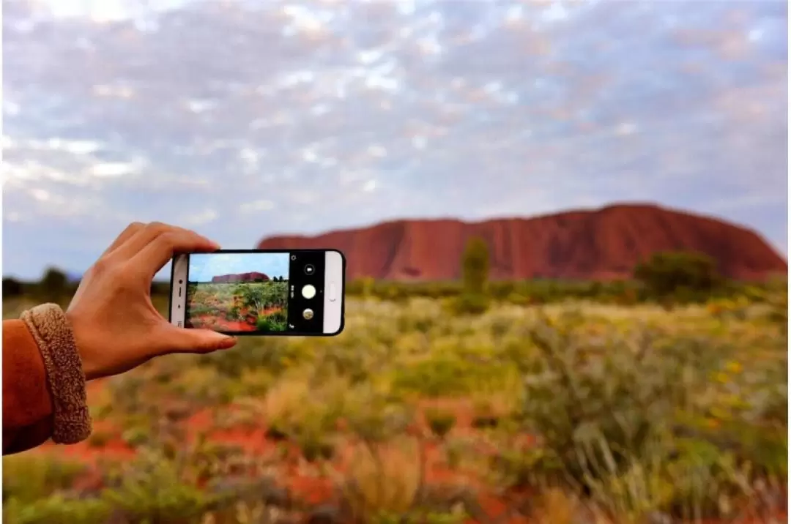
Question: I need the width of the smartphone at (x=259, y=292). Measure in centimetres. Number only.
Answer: 7.1

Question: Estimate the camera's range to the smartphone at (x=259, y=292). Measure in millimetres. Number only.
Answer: 926

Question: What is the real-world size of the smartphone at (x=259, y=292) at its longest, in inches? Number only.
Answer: 5.8

